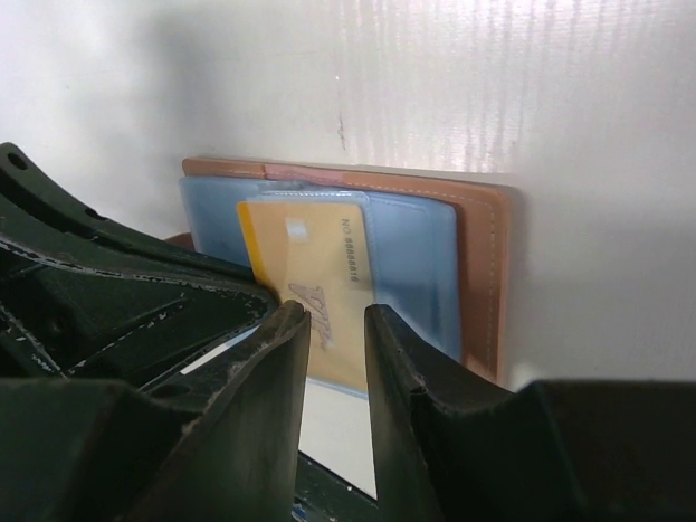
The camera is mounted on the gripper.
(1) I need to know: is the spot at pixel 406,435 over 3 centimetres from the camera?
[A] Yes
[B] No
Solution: A
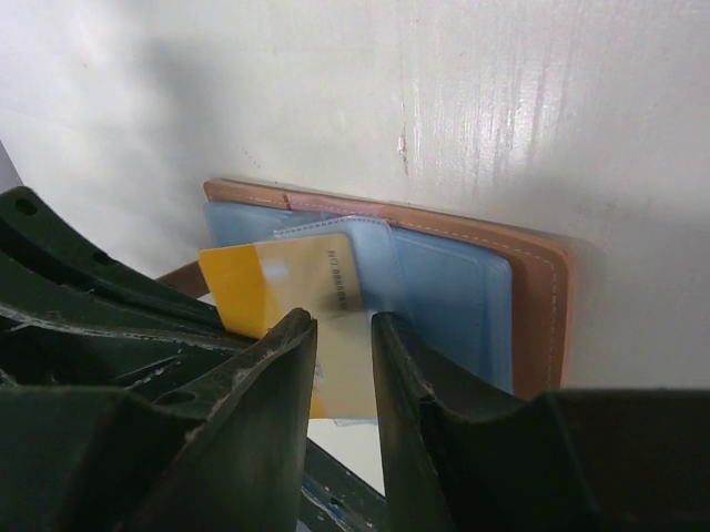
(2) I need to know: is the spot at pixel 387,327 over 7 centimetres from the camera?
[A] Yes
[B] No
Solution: A
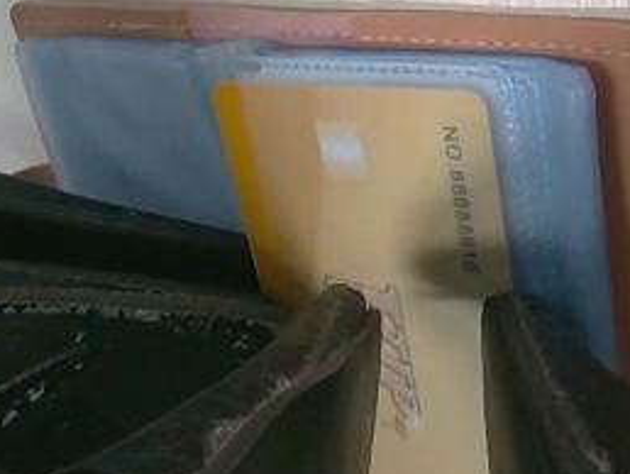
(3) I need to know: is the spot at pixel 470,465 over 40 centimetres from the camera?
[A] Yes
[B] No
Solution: B
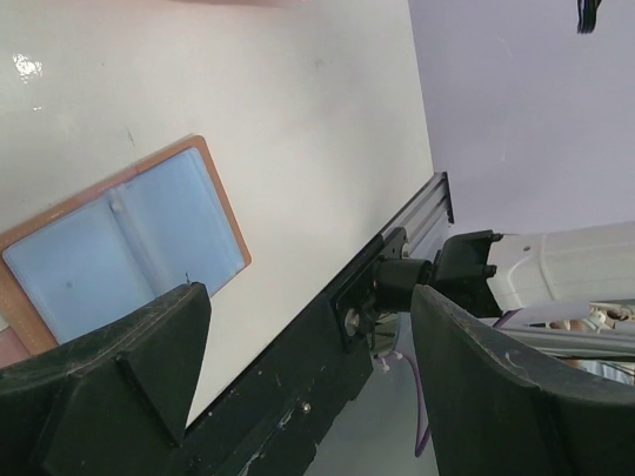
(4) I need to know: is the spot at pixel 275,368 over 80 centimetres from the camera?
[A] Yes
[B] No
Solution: B
